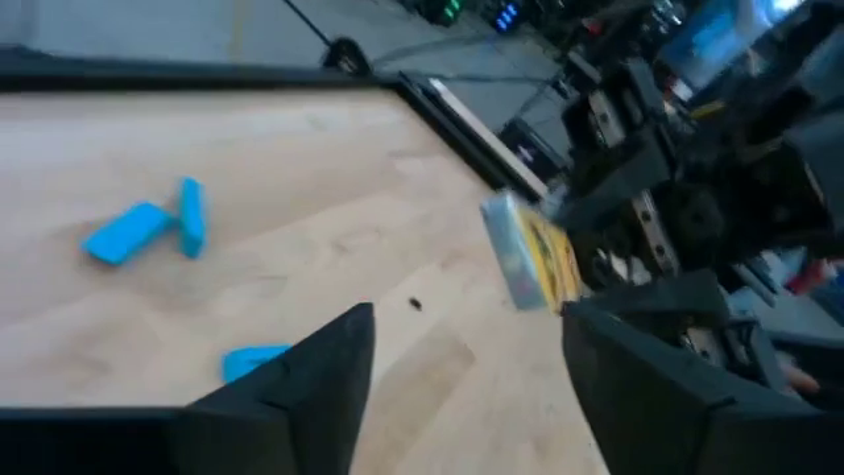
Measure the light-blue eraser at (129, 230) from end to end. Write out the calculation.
Actual size ≈ 4.9 cm
Opposite edges: (96, 256), (160, 208)
Size in the image = √((160 − 96)² + (256 − 208)²) = 80 px
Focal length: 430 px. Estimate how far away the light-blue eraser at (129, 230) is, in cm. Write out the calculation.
Depth = focal length × actual size / size in the image = 430 × 4.9 / 80 = 26.3 cm
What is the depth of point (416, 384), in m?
0.32
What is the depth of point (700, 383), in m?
0.06
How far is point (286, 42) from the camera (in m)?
2.48
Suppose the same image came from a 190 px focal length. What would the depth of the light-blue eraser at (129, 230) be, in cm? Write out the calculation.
Depth = focal length × actual size / size in the image = 190 × 4.9 / 80 = 11.6 cm
